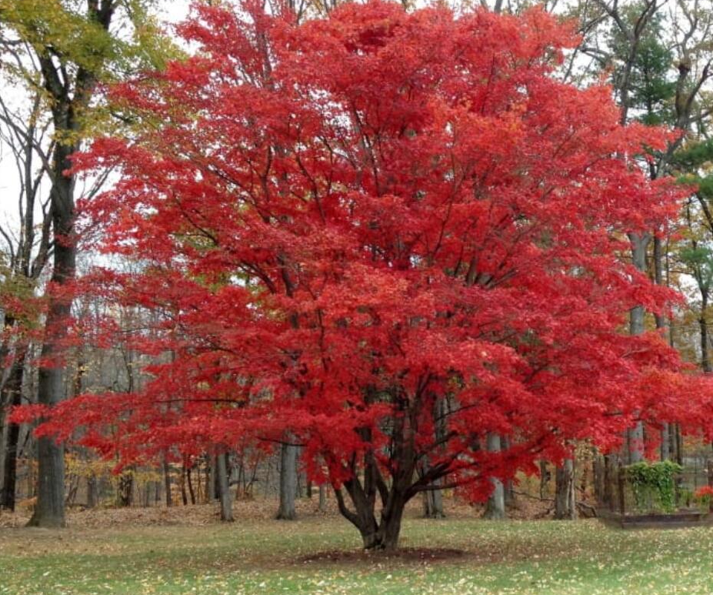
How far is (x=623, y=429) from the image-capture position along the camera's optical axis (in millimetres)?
12286

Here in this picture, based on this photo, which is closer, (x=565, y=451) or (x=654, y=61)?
(x=565, y=451)

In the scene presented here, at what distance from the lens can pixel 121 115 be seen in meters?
19.4

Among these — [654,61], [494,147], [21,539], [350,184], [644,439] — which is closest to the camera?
[494,147]

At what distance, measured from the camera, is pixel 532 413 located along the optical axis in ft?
38.8

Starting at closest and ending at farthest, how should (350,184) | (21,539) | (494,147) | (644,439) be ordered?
(494,147) → (350,184) → (21,539) → (644,439)

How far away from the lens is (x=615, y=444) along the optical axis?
11951 millimetres

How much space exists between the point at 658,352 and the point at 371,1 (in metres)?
7.15

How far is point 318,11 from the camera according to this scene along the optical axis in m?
25.5

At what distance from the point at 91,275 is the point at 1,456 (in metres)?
18.4

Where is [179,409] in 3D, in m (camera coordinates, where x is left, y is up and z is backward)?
(2.81, -1.78, -13.58)

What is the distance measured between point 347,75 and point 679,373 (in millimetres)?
6932

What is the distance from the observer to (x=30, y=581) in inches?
461

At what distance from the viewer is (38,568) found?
13.2 meters

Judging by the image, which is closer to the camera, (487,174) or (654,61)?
(487,174)

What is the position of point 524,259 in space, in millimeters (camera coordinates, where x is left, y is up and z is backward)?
(-2495, 560, -12481)

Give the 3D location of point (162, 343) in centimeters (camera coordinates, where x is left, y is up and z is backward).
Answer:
(288, -69, -1273)

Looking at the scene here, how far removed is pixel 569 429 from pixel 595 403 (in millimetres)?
990

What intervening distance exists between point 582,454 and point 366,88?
64.2 feet

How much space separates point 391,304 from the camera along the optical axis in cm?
1065

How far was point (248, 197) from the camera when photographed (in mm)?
13501

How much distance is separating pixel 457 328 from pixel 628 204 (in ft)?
11.9

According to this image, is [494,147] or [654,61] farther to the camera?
[654,61]
